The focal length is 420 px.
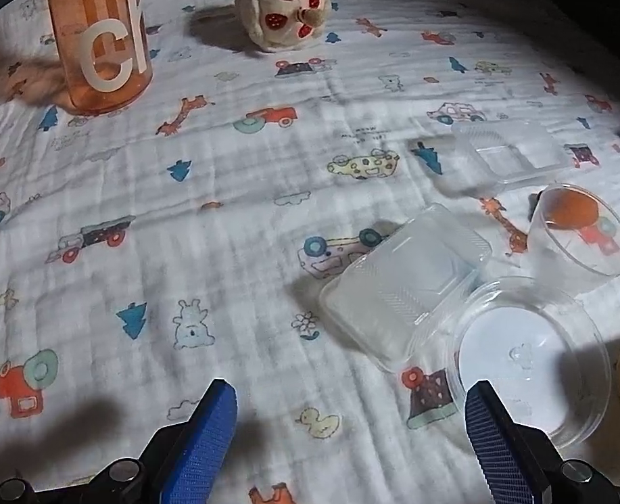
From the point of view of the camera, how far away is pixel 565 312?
21.1cm

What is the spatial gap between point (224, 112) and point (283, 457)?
23.6 centimetres

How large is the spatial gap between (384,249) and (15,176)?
265 mm

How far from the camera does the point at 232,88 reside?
312 mm

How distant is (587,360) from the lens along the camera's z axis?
19.1cm

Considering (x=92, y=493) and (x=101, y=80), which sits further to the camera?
(x=101, y=80)

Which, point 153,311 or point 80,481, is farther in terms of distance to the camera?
point 153,311

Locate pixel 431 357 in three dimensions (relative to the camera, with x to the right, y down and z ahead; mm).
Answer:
(58, 51, 191)

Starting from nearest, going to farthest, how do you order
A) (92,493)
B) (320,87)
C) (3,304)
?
1. (92,493)
2. (3,304)
3. (320,87)

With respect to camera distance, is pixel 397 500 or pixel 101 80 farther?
pixel 101 80

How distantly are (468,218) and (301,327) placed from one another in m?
0.13

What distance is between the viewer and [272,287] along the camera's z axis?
209 mm

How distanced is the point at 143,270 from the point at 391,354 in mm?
134

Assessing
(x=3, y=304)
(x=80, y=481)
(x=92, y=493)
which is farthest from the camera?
(x=3, y=304)

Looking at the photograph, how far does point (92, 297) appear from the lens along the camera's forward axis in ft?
0.65

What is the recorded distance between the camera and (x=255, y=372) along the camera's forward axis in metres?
0.18

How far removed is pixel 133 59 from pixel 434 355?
28.9cm

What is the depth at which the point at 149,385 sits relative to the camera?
0.573 feet

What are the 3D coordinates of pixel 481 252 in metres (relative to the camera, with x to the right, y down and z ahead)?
(0.087, 0.000, 0.200)

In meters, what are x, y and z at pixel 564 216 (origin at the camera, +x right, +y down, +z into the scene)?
(0.171, -0.027, 0.244)

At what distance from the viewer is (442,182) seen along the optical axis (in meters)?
0.27

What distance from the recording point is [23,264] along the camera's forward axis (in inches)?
8.13

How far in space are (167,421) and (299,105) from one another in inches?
9.25
